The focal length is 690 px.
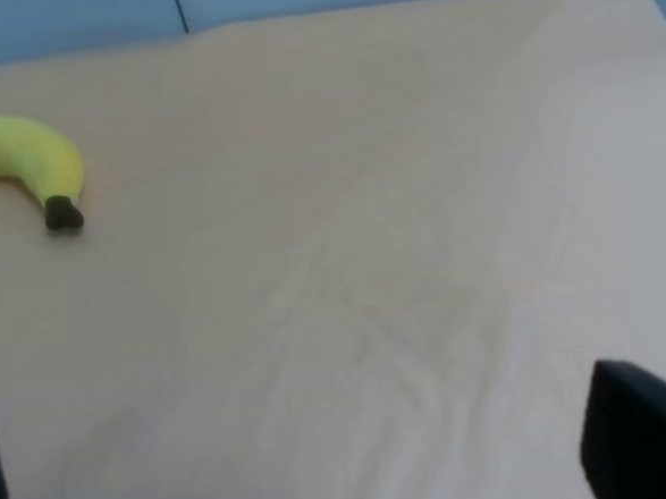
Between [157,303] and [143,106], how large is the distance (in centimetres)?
22.9

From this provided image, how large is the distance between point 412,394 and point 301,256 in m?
0.138

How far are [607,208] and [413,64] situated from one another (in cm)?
23.0

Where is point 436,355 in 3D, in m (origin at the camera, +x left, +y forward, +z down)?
(-0.067, 0.447, 0.069)

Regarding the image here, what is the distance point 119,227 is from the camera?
0.548 metres

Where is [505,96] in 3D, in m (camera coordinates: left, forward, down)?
(-0.148, 0.603, -0.131)

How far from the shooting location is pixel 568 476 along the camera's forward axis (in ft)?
1.278

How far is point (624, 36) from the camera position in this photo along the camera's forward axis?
641mm

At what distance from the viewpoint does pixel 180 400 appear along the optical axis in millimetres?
443

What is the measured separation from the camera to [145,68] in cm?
68.4

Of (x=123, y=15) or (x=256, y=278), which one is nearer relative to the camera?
(x=256, y=278)

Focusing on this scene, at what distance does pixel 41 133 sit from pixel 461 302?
365mm

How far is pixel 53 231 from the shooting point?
0.551 metres

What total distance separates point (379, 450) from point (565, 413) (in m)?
0.114

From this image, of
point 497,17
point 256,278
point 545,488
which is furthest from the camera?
point 497,17

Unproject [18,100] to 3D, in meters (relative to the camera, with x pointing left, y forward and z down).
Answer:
(0.296, 0.671, -0.140)

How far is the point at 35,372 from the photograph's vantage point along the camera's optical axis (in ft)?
1.535

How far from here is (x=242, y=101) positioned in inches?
24.96

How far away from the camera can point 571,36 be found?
648 millimetres

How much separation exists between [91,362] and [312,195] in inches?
8.02

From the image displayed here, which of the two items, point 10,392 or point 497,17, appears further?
point 497,17

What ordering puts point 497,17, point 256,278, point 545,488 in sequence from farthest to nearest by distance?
point 497,17
point 256,278
point 545,488
